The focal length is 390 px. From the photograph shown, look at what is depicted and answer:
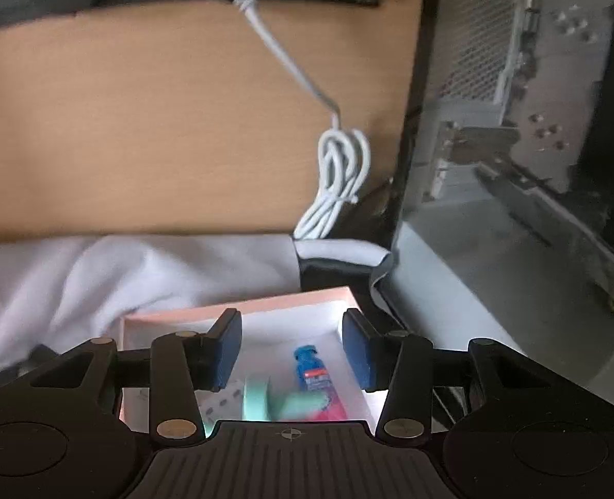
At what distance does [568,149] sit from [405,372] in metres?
0.183

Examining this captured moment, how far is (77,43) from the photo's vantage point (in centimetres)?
23.5

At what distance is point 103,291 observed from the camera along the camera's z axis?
316mm

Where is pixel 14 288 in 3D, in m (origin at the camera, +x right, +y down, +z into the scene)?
(-0.262, 0.040, 0.274)

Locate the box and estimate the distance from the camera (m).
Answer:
(280, 330), 0.336 m

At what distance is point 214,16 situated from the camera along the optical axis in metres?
0.266

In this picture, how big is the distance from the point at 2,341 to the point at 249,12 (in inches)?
13.45

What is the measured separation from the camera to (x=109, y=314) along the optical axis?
331 mm

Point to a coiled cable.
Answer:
(335, 188)

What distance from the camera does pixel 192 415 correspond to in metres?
0.065

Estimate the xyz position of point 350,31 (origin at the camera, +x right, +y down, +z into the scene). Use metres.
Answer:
(0.042, -0.200, 0.315)

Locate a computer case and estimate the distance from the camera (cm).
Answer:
[547, 115], 18.7 cm

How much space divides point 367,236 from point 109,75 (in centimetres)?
29.0

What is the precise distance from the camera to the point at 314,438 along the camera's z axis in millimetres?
63

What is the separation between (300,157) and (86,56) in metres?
0.222

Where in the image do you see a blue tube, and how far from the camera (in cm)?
[312, 371], 31.6 cm

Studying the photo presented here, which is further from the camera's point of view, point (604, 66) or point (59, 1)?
point (59, 1)

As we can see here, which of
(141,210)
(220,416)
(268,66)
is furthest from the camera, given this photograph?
(141,210)

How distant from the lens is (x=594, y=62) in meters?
0.146

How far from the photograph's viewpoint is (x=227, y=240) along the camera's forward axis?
37.0 centimetres
